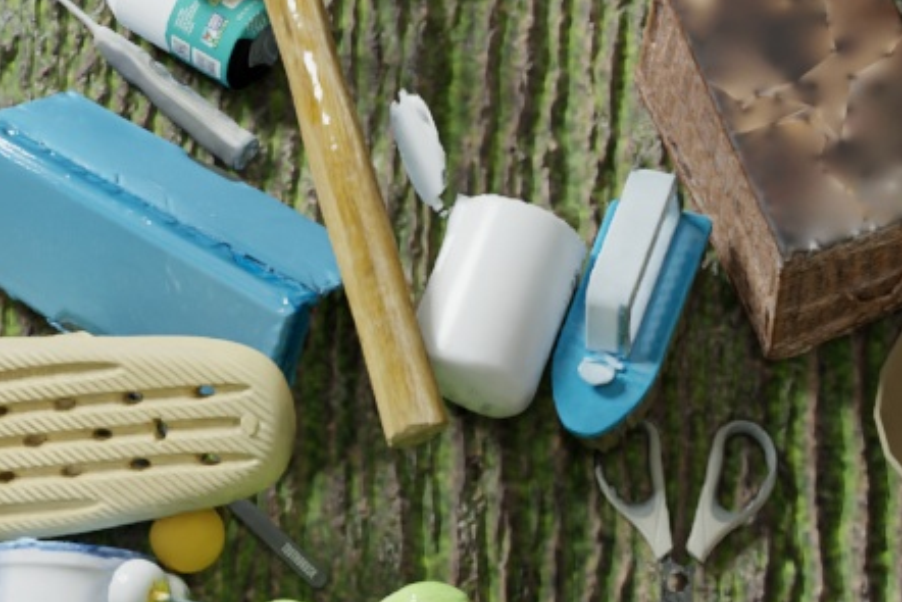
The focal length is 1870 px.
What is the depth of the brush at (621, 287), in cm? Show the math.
Edge pixels: (673, 174), (576, 434)
Physical span across the view ≈ 14.3 cm
Span in pixels = sqrt((673 - 576)^2 + (434 - 174)^2) = 278 px
Depth = focal length * physical span / span in pixels = 1870 * 14.3 / 278 = 96.2 cm
